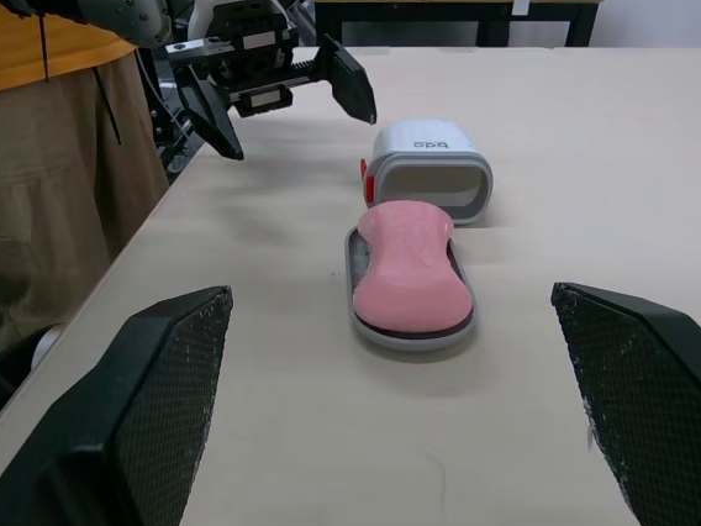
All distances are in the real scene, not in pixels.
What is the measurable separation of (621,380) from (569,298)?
2.1 cm

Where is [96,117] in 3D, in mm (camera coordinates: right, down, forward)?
(-391, -223, 733)

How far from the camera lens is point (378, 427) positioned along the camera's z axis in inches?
6.54

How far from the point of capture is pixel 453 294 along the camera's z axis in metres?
0.20

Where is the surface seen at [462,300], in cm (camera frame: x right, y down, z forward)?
(4.7, 1.6, 20.4)

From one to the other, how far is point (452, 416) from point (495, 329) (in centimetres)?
5.5

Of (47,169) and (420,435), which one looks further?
(47,169)

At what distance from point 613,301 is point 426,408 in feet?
0.34

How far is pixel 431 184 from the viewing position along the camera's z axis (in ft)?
0.93

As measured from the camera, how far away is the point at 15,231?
2.142 feet

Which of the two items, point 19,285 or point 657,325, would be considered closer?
point 657,325

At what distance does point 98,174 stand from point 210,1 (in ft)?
1.95

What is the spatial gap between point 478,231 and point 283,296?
0.404 feet

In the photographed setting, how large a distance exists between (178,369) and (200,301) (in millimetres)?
17

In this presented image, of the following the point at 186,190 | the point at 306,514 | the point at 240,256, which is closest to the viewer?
the point at 306,514

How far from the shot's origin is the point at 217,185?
0.35 metres

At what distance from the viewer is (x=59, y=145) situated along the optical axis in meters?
0.65

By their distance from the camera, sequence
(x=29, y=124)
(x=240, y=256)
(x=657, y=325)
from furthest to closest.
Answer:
(x=29, y=124)
(x=240, y=256)
(x=657, y=325)

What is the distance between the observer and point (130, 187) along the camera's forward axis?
0.80 metres

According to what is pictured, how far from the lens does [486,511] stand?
0.14 meters

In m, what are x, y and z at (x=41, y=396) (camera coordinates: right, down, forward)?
(-0.121, 0.052, 0.184)

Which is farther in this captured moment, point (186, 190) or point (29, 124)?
point (29, 124)

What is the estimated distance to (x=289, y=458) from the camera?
0.15m
